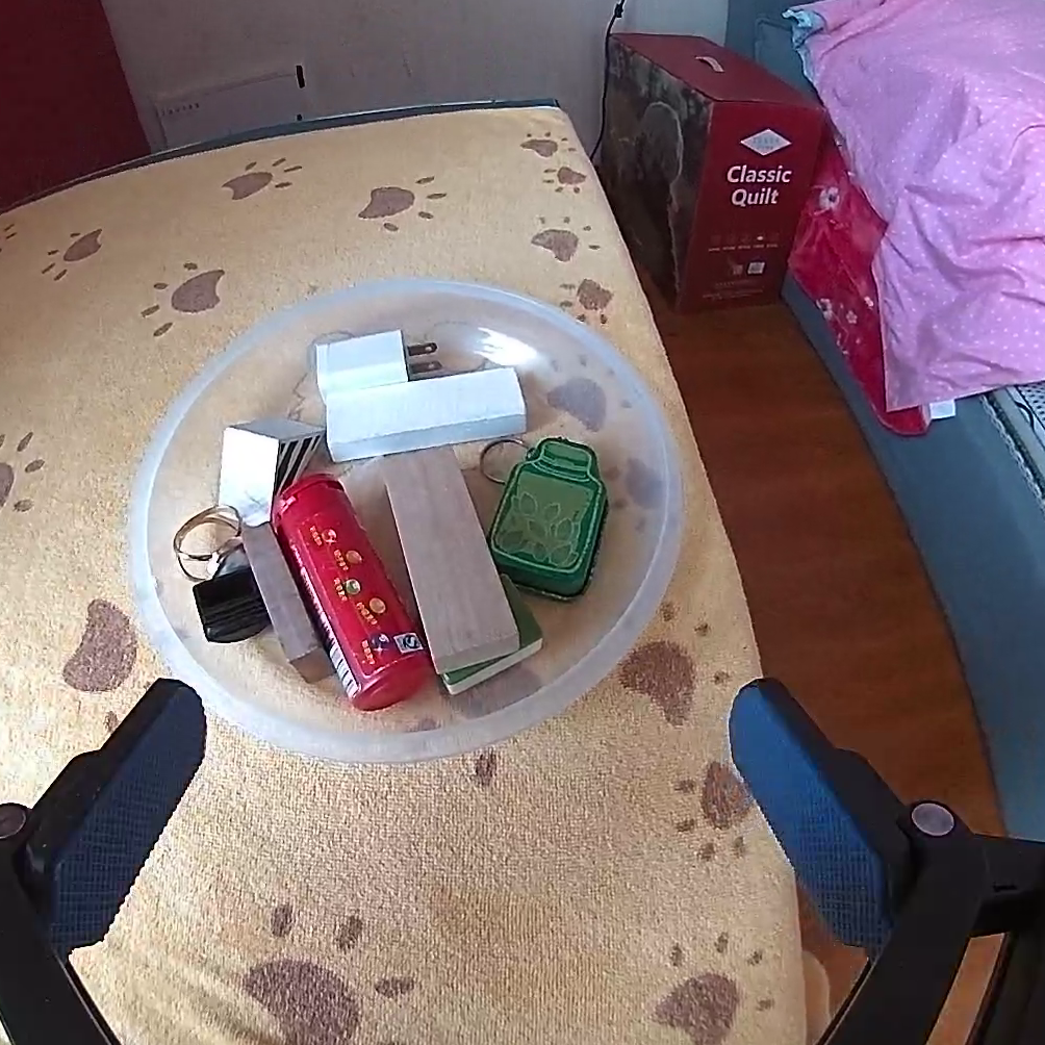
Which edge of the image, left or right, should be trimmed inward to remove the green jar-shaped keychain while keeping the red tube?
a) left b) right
b
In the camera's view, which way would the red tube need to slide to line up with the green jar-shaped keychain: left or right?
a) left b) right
b
